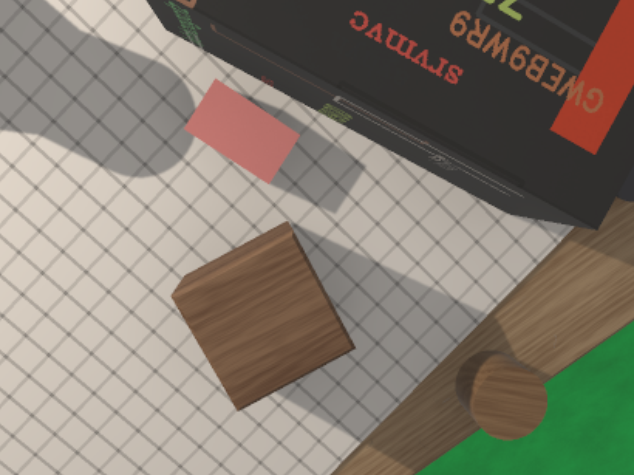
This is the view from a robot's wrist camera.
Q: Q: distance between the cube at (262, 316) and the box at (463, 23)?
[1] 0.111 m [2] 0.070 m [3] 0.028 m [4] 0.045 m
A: 1
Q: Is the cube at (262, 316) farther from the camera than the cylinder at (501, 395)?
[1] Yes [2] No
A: 2
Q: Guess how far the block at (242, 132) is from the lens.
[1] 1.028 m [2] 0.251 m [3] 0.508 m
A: 2
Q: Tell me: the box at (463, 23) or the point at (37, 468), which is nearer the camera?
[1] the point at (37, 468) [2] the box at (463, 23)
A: 2
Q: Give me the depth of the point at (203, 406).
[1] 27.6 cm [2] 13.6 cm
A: 1
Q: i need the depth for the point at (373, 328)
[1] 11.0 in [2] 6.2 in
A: 1
